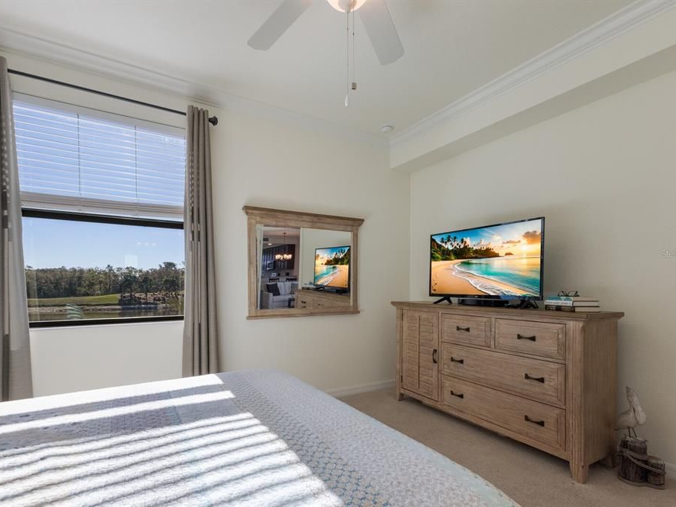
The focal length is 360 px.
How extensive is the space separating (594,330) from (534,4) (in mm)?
1915

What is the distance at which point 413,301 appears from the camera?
12.8 feet

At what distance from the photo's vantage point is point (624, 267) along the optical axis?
8.20 ft

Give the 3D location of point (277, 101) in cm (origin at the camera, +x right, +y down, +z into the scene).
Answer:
(-54, -134, 320)

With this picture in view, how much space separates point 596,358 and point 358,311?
205cm

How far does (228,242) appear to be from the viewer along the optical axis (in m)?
3.09

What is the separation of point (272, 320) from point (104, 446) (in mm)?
2305

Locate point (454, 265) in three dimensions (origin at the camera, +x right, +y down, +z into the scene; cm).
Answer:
(101, 11, 322)

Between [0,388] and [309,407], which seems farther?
[0,388]

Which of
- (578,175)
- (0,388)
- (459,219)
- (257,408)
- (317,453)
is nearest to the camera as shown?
(317,453)

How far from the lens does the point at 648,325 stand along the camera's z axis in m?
2.37

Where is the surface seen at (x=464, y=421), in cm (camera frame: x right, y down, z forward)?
(103, 137, 303)

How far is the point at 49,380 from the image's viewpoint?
237 cm

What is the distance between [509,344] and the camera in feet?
8.43

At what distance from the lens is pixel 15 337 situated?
2204 millimetres

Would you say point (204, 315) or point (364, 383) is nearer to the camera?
point (204, 315)

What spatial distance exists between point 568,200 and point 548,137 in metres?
0.54

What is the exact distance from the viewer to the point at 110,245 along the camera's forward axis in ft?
8.81

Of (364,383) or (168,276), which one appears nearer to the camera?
(168,276)

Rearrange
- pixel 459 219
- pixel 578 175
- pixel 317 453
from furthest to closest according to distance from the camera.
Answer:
pixel 459 219, pixel 578 175, pixel 317 453

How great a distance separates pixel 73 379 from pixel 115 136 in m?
1.77

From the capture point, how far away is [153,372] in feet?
8.93

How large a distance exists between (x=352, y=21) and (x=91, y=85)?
1.92m
